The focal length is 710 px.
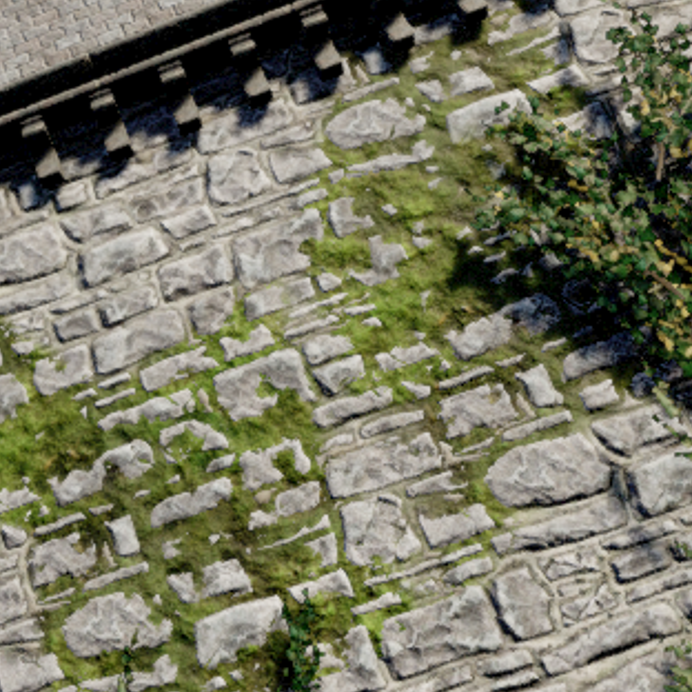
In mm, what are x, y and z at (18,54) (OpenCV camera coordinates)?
(-4537, -3935, 9951)

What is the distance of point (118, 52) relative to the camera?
32.5 ft

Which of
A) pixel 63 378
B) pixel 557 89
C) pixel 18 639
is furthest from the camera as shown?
pixel 557 89

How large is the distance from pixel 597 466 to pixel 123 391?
5483 millimetres

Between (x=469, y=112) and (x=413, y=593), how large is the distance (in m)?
6.13

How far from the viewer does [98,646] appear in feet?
23.5

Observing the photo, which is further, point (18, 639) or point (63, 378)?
point (63, 378)

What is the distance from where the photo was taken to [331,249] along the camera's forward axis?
9177 mm

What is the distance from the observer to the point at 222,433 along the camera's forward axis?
819cm

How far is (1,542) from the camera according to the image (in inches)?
301

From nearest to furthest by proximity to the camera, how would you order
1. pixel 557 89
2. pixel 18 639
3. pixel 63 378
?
pixel 18 639, pixel 63 378, pixel 557 89

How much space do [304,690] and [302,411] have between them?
3.11 meters

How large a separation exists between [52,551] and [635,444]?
6617 mm

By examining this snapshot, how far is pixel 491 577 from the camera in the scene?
751 cm

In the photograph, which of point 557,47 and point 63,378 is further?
point 557,47

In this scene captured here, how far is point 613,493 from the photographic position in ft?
25.9

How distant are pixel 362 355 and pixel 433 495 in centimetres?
185

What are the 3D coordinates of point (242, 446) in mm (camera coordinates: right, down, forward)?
(-1225, 1202, 8119)

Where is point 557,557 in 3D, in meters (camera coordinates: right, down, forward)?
(2.19, 2.27, 7.60)

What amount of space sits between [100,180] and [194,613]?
19.3 ft

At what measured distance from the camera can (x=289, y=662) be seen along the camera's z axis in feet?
23.4

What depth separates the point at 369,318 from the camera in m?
8.78

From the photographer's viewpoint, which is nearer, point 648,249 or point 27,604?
point 27,604
